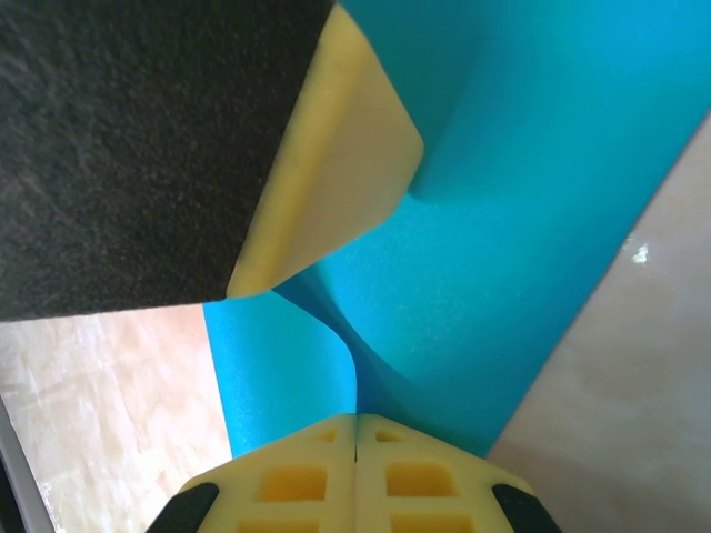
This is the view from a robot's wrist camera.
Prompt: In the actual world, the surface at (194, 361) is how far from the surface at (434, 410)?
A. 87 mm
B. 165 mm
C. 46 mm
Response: A.

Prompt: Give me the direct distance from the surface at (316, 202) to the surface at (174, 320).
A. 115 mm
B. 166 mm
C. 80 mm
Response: A.

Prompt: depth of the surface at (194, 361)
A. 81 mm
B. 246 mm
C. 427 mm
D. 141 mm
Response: D.

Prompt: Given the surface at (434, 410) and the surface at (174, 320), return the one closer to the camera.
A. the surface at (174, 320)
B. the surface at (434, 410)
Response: B.

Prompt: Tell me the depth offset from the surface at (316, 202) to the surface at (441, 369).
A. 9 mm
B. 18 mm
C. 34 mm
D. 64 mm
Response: C.

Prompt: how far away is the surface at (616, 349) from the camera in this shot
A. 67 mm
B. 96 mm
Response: A.

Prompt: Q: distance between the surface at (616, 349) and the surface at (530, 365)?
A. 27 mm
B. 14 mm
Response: B.

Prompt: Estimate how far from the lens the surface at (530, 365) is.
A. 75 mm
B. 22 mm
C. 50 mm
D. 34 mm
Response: A.

